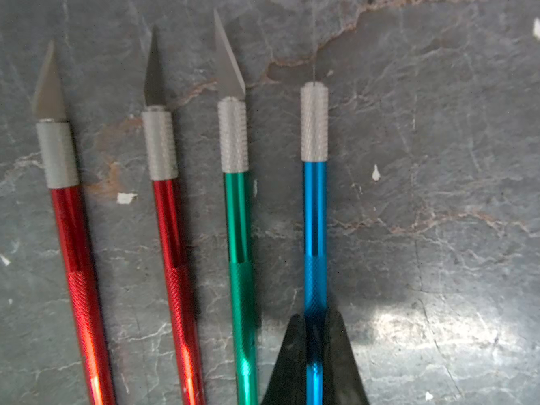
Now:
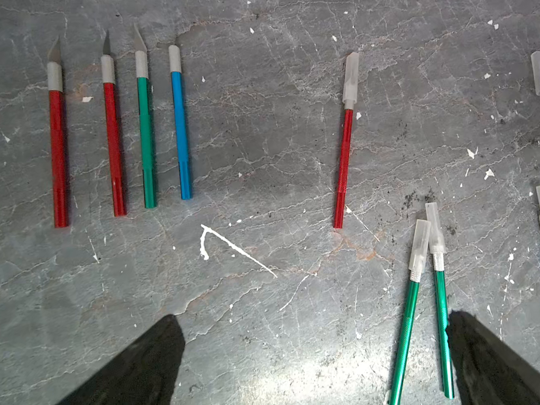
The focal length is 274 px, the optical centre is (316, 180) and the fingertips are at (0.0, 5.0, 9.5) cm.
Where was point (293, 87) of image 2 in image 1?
out of view
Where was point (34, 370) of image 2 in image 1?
out of view
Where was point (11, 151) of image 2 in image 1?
[15, 282]
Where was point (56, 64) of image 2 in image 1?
[55, 125]
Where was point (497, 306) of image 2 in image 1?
out of view
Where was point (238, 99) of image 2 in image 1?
[457, 233]
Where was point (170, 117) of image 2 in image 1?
[291, 257]
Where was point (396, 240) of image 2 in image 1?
out of view
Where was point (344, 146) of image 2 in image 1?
out of view
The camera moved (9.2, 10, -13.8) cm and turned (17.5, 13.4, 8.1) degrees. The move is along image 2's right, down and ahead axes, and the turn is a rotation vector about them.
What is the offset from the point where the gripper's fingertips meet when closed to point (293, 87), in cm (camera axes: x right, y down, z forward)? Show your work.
Same point in image 1: out of view, so can't triangulate
Depth by eye ≈ 23.4 cm
Right of the camera ≈ -2.0 cm
Down from the camera ≈ -7.4 cm
From the fingertips = (right, down, depth) - fingertips = (-2.0, -7.4, 23.4) - (0.0, 5.0, 9.5) = (-2.0, -12.4, 13.9) cm
Would closing now pinch that exact spot? no
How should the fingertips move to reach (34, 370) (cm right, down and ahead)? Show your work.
Same point in image 1: out of view, so can't triangulate
Depth by eye ≈ 18.4 cm
Right of the camera ≈ -19.0 cm
Down from the camera ≈ 12.0 cm
From the fingertips = (right, down, depth) - fingertips = (-19.0, 12.0, 18.4) - (0.0, 5.0, 9.5) = (-19.0, 7.0, 8.9) cm
Would closing now pinch that exact spot? no
